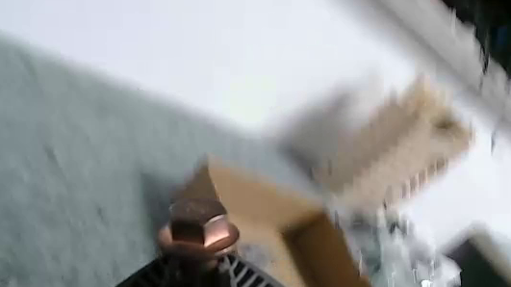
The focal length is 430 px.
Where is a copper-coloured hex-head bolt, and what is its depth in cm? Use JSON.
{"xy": [200, 232], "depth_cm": 10.1}
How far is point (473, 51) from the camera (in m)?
0.583
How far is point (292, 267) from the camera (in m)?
0.402
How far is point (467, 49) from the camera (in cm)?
57.8
